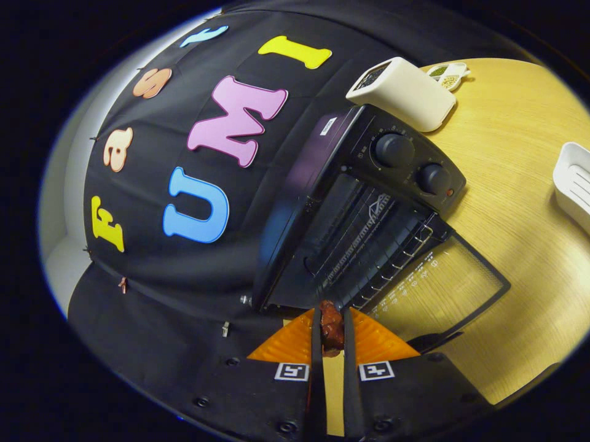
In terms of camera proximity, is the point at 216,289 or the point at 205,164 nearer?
the point at 205,164

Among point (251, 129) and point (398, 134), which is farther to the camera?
point (251, 129)

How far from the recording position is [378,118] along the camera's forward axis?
5.65 inches

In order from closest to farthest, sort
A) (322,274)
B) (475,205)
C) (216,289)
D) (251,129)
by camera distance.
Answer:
(475,205) → (322,274) → (251,129) → (216,289)

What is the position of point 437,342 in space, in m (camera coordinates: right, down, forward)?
(0.162, 0.170, 0.151)

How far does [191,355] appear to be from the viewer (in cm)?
65.2

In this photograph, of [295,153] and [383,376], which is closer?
[383,376]

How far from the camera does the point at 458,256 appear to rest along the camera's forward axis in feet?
0.590

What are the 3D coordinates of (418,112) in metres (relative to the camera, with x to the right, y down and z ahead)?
(0.200, -0.223, 0.249)

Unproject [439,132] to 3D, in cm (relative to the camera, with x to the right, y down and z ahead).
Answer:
(25.2, -19.4, 26.2)

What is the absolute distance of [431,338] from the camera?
0.534ft

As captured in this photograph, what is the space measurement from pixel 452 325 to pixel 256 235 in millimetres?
756

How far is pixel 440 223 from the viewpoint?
7.18 inches

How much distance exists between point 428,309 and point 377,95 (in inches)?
14.97

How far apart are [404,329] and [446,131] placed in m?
0.383

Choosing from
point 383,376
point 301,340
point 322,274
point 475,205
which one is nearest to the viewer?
point 383,376

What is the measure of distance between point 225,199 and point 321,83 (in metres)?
0.616

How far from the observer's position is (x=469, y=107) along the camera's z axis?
7.50 inches

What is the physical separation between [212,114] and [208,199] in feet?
1.254

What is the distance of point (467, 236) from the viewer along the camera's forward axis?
17.6 cm

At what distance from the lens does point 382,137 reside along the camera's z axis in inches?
5.89

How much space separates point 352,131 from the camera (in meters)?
0.149

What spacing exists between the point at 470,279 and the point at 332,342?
0.182 metres
